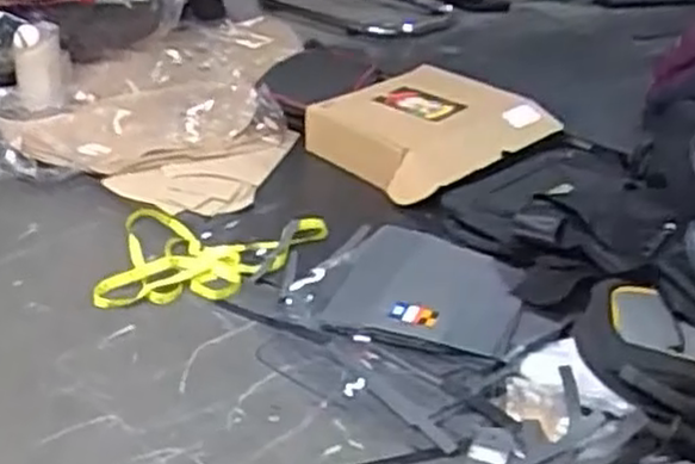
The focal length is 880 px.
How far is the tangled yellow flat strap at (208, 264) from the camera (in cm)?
102.6
